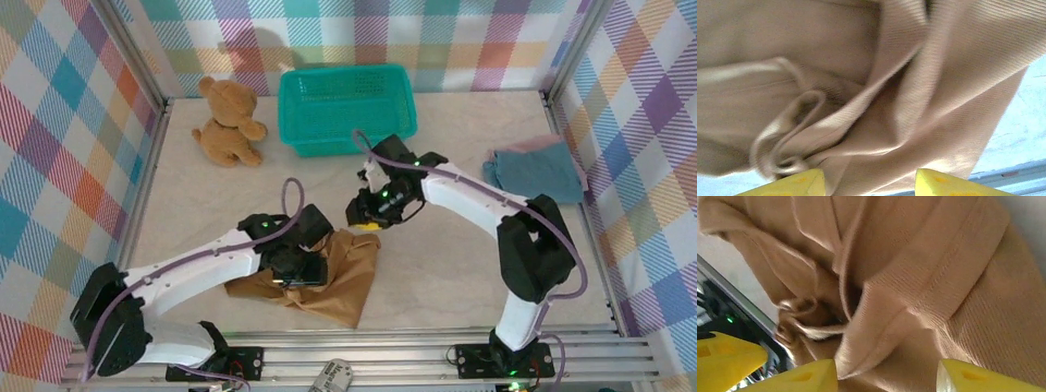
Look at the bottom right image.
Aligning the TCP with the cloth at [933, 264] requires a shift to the right.
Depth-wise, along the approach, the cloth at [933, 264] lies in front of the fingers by 0.057 m.
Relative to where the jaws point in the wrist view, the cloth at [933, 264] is 0.007 m up.
